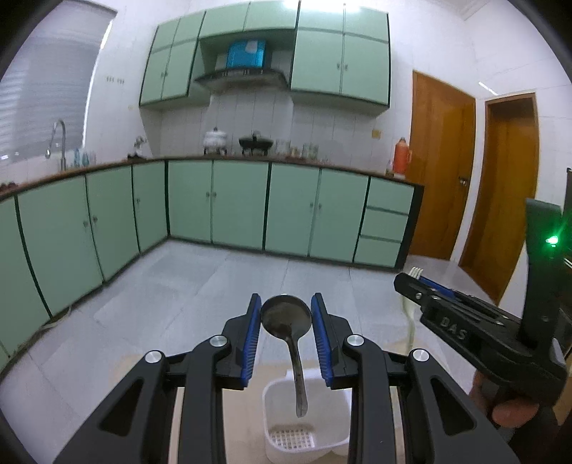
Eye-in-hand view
[request] Find the distance between the spot at pixel [241, 278] and the camera. I need it in m. Number only.
[reply] 1.46
[request] Distance from camera to the spot at pixel [231, 162]: does it exceed 0.7 metres?
[reply] Yes.
[request] Is the gap between the camera and the spot at pixel [305, 285] smaller than 2 metres?
[reply] Yes.
[request] camera to the spot at pixel [382, 224] distance pls
I need it in m. Number only.
[reply] 1.57
[request] Could you check if the spot at pixel [339, 142] is closer to the camera than 4 metres?
[reply] Yes.
[request] Estimate the camera's range to the spot at pixel [255, 205]. I need it in m. Number only.
[reply] 1.67
[request] How far is the spot at pixel [452, 157] from where the picture was taken? I need it in m. Number only.
[reply] 1.71
[request] Next, the distance between the spot at pixel [382, 224] and the spot at pixel [305, 285]. I need it in m. Number only.
[reply] 0.76
